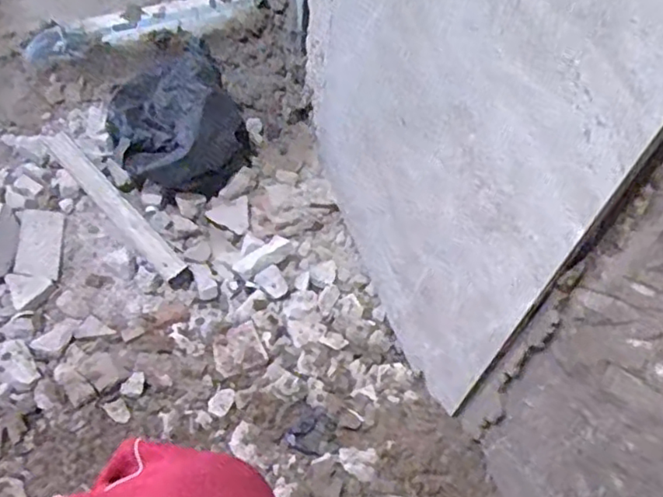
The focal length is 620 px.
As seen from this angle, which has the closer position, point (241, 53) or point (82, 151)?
point (82, 151)

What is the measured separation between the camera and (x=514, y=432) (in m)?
0.600

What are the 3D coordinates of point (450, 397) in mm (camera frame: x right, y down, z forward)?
(130, 164, 695)

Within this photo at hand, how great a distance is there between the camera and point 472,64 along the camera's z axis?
500mm

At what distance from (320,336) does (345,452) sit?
186 millimetres

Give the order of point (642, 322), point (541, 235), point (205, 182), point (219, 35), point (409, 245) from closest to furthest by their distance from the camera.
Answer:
point (642, 322), point (541, 235), point (409, 245), point (205, 182), point (219, 35)

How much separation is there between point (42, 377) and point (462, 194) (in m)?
0.573

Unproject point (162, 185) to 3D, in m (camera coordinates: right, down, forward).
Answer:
(-0.255, -0.096, 0.924)

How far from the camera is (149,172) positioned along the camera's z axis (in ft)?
3.003

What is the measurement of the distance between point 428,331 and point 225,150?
0.425 meters

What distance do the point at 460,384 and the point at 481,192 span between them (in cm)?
23.6

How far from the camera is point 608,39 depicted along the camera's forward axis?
359 mm

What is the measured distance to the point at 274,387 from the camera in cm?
77.5

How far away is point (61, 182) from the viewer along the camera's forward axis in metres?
0.950

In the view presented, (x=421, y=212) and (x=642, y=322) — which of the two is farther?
(x=421, y=212)

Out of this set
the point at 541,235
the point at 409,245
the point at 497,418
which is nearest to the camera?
the point at 541,235

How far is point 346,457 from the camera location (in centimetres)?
66.2

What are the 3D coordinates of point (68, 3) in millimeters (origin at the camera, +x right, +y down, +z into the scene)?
(-554, -515, 1272)

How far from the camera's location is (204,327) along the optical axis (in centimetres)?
83.9

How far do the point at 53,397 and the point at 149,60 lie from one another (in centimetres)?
62.6

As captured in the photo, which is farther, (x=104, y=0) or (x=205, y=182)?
(x=104, y=0)

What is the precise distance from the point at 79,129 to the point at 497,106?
793 millimetres

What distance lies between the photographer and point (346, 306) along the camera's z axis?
86.6 centimetres
